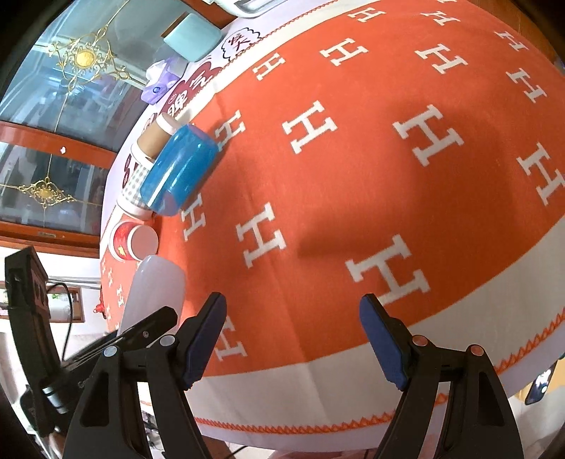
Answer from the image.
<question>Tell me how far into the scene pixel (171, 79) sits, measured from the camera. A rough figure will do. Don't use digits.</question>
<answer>thirty-eight centimetres</answer>
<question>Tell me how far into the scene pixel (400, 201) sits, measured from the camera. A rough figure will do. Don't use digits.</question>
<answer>fourteen centimetres</answer>
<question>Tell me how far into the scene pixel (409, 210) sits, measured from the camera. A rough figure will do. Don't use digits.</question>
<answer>fourteen centimetres</answer>
